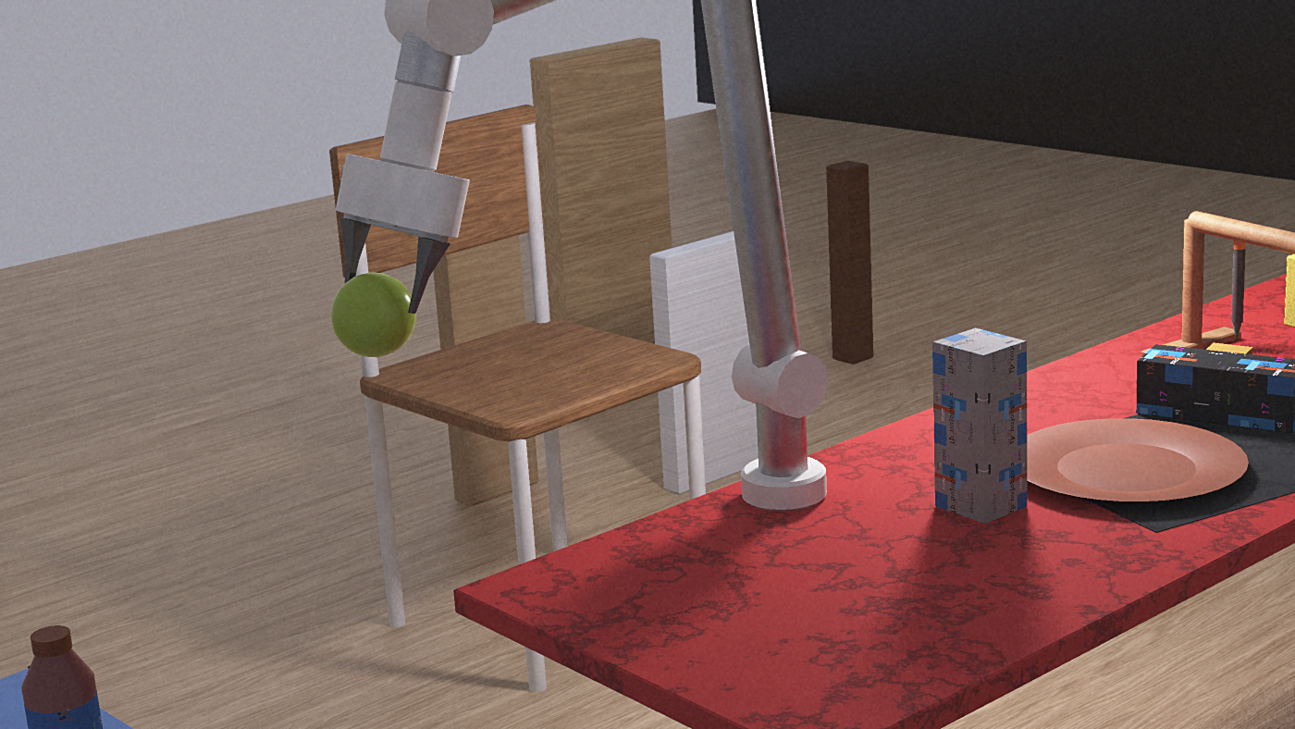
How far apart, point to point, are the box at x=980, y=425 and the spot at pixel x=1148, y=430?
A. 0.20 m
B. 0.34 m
B.
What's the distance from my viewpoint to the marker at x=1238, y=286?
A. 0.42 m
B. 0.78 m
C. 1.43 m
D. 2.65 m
D.
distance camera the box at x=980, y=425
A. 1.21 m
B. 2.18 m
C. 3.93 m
B.
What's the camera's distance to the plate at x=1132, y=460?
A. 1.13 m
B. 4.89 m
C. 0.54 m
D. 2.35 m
D.
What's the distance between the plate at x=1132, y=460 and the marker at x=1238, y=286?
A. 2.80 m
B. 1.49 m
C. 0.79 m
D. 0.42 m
D.
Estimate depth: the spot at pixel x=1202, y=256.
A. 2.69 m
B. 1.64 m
A.
